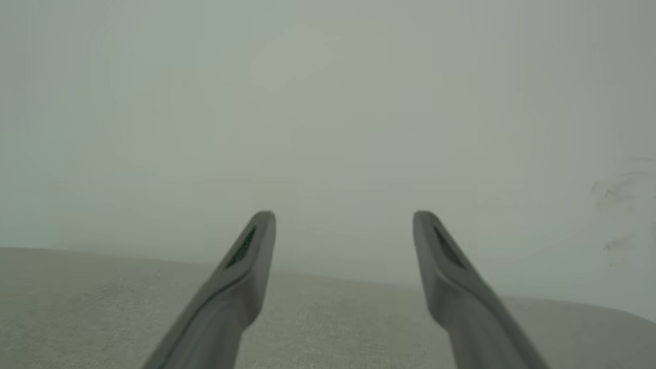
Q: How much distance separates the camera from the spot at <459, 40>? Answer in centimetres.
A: 52.2 centimetres.
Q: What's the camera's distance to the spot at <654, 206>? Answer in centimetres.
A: 51.2 centimetres.
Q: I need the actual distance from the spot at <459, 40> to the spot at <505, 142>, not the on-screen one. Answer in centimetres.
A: 17.4 centimetres.
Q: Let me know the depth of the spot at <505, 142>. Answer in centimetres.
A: 54.4 centimetres.
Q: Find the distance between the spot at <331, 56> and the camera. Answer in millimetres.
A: 571 millimetres.
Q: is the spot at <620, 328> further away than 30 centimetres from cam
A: Yes.
